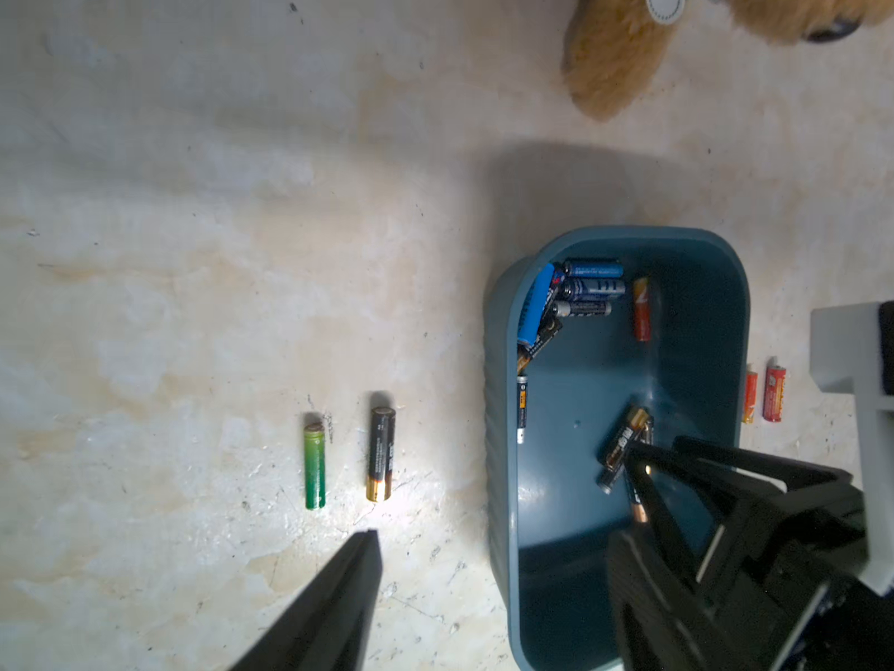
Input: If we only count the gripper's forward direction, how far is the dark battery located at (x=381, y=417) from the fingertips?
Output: Roughly 104 mm ahead of the tips.
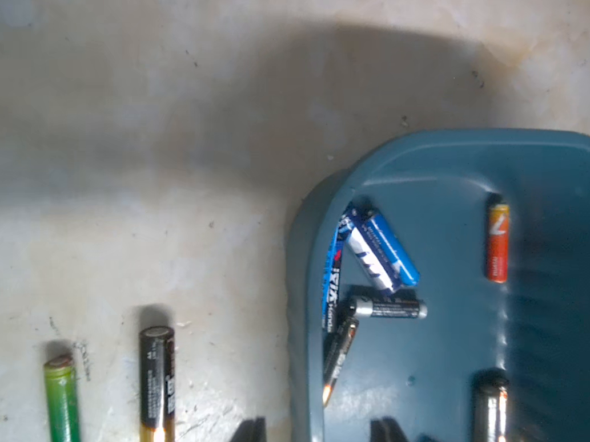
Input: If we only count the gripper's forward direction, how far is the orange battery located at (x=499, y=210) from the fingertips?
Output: Roughly 133 mm ahead of the tips.
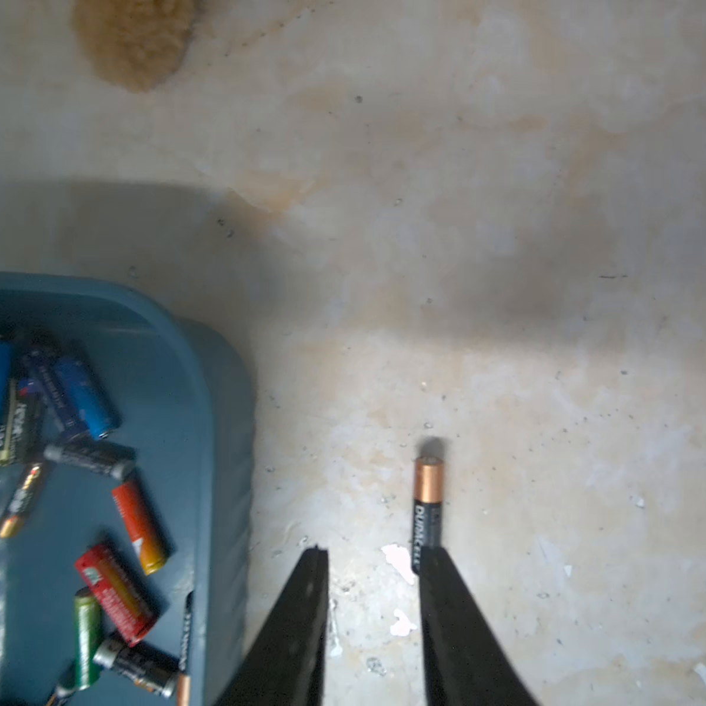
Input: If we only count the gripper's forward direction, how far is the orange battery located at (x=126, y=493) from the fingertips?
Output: Roughly 82 mm ahead of the tips.
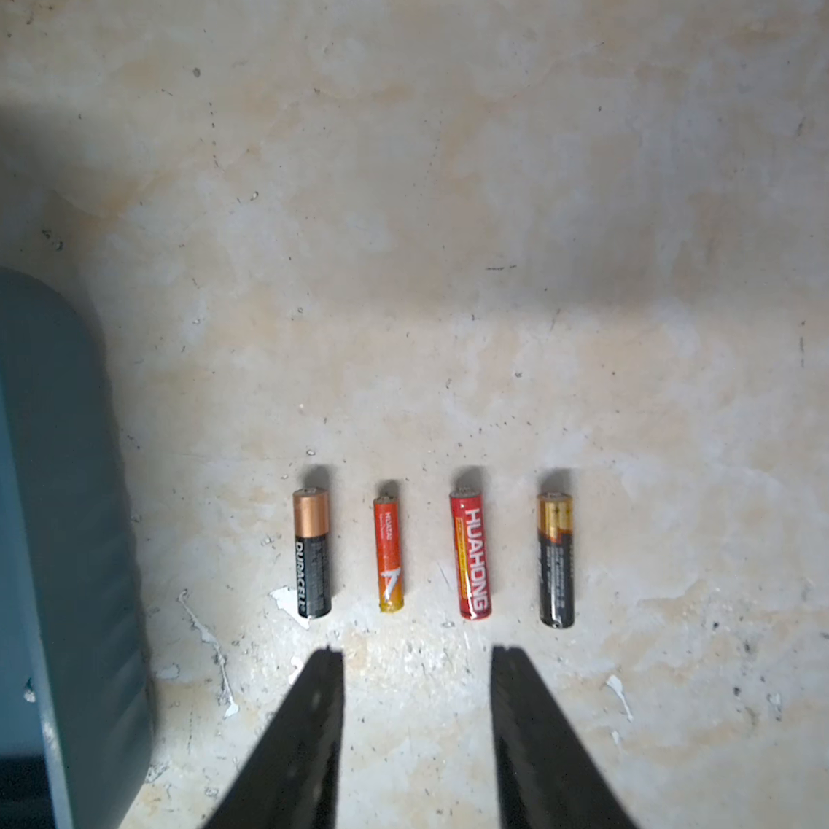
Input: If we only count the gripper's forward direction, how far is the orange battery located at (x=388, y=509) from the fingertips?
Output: Roughly 98 mm ahead of the tips.
